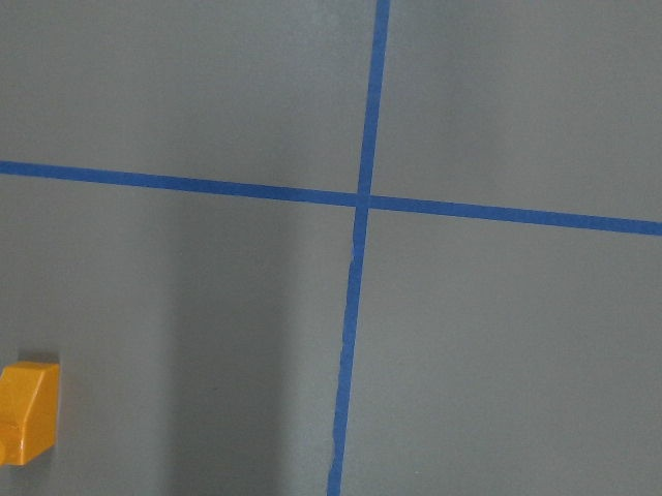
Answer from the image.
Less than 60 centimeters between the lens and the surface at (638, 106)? yes
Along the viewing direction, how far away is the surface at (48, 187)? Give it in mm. approximately 368 millimeters
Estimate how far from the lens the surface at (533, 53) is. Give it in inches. approximately 14.1 inches
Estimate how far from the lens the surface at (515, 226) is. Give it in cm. approximately 36.2 centimeters
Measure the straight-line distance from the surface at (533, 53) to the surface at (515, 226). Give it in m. approximately 0.131 meters
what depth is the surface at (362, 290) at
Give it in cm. approximately 36.5 centimeters
